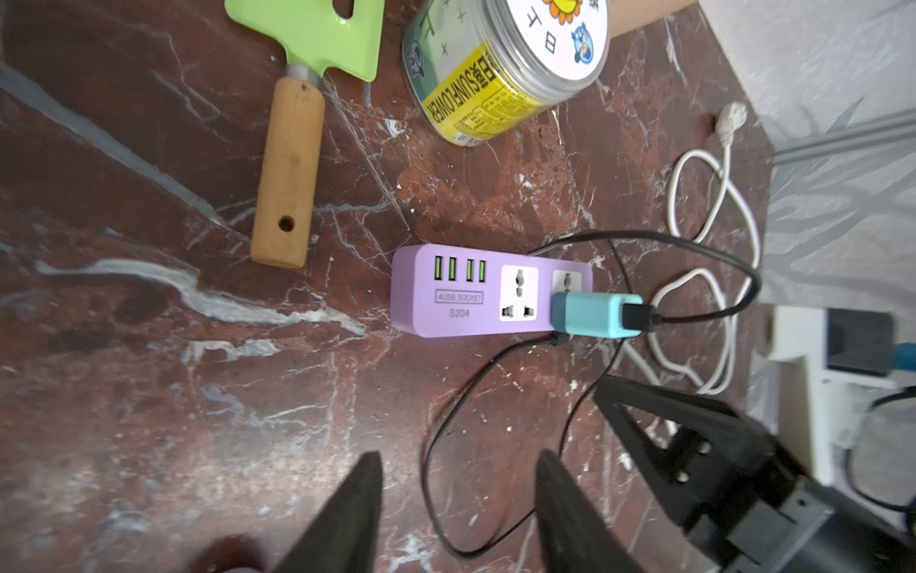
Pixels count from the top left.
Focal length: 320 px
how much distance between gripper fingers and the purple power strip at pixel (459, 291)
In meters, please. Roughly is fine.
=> roughly 0.10 m
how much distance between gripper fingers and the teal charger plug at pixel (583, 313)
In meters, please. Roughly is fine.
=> roughly 0.14 m
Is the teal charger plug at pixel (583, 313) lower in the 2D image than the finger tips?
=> no
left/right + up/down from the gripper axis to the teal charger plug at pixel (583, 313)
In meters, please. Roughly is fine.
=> right by 0.08 m / down by 0.02 m
